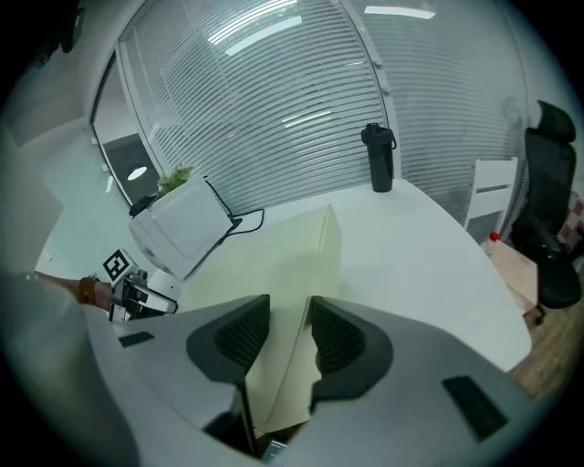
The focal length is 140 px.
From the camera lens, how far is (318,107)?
1.178 feet

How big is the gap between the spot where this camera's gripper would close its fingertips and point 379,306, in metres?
0.16

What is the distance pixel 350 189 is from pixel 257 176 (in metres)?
0.37

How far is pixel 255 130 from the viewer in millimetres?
438

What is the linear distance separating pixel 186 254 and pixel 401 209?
64.1 centimetres

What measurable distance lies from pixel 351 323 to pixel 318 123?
1.743 feet

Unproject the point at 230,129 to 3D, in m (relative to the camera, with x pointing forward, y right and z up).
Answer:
(0.443, -0.243, 0.399)

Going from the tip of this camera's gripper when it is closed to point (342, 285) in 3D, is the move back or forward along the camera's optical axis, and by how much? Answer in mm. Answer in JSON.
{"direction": "forward", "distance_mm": 115}

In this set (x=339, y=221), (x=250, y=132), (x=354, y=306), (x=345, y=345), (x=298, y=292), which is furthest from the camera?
(x=250, y=132)

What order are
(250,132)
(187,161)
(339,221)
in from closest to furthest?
1. (339,221)
2. (250,132)
3. (187,161)

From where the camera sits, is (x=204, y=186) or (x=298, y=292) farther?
(x=204, y=186)

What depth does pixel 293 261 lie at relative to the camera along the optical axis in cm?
13.2

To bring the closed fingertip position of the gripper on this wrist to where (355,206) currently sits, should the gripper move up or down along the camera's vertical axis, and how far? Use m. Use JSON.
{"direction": "up", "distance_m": 0.126}

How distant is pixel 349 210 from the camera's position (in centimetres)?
37.7

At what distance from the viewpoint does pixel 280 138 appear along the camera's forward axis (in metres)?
0.44

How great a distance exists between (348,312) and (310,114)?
0.54 meters

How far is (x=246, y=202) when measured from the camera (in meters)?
0.63

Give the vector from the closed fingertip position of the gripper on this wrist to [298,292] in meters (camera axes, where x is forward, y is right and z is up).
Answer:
(0.005, 0.013, 0.001)

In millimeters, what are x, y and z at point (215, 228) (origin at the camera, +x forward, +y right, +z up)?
(486, -291, 11)

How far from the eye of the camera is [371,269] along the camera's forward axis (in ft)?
0.73

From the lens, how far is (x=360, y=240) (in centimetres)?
28.1

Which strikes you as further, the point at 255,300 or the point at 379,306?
the point at 379,306

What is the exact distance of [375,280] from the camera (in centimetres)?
20.4

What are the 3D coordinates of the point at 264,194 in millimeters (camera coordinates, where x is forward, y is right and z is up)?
(587, -124, 161)

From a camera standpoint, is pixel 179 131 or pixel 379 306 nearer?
pixel 379 306

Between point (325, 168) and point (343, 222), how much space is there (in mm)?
249

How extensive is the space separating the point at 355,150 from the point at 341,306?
50.7 centimetres
